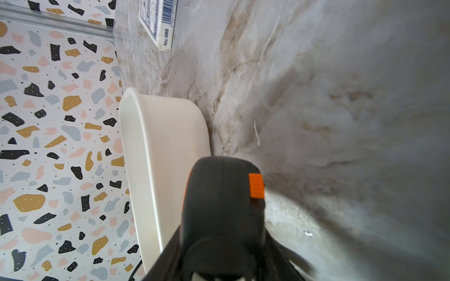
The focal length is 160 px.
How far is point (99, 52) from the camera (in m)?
0.608
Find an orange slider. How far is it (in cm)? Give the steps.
Pixel: (256, 185)
Edge pixels: (255, 173), (258, 198)
Apparent size = √((258 − 255)² + (198 − 173)²) = 25 px
Physical size ≈ 1.1 cm
Distance from the camera = focal length × physical size / apparent size = 160 × 1.1 / 25 = 7.0 cm
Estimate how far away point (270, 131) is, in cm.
10.7
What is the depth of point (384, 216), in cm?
6.8
